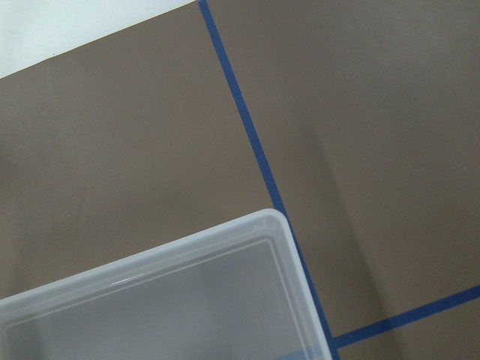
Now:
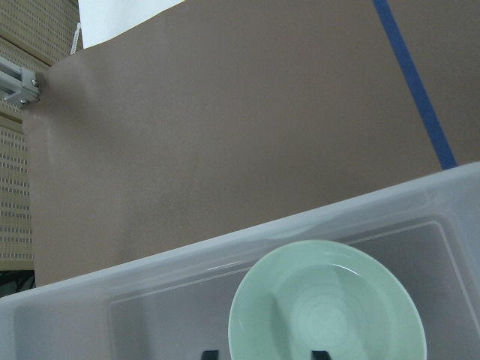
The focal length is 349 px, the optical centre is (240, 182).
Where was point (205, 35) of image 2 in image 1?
[89, 84]
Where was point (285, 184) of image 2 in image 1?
[160, 213]
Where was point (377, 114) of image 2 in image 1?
[227, 157]
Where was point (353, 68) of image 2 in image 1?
[210, 121]
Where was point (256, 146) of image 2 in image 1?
[136, 182]
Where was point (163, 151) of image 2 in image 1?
[53, 186]
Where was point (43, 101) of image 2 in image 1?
out of view
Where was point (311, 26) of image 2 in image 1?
[179, 84]
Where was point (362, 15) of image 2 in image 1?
[217, 79]
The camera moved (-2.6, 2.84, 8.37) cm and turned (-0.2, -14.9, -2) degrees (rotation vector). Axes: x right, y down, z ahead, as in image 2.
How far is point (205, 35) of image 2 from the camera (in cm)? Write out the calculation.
Match in image 1: (89, 84)
Lens distortion: small
Without the rotation = (89, 84) rotated by (0.2, 14.9, 2) degrees = (191, 86)
Disparity in y = 86 - 35 = 51 px
Pixels from centre = 86 - 182 = -96 px
Depth = (focal length × move down - pixels from centre × move ahead) / disparity = (349 × 2.84 - (-96) × 8.37) / 51 = (991.16 - (-803.52)) / 51 = 1794.68 / 51 = 35.2 cm
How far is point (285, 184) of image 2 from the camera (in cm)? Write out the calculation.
Match in image 1: (160, 213)
Lens distortion: small
Without the rotation = (160, 213) rotated by (0.2, 14.9, 2) degrees = (251, 210)
Disparity in x = 251 - 285 = -34 px
Pixels from centre = 251 - 240 = 11 px
Depth = (focal length × move right - pixels from centre × move ahead) / disparity = (349 × (-2.6) - 11 × 8.37) / (-34) = (-907.4 - 92.07) / (-34) = -999.47 / (-34) = 29.4 cm
